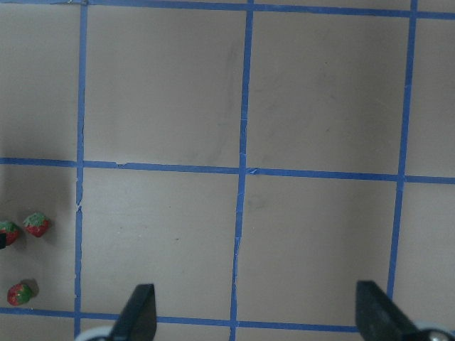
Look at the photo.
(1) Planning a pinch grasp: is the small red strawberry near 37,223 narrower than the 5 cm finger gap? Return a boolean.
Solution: true
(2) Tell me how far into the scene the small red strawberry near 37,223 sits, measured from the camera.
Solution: ~48.2 cm
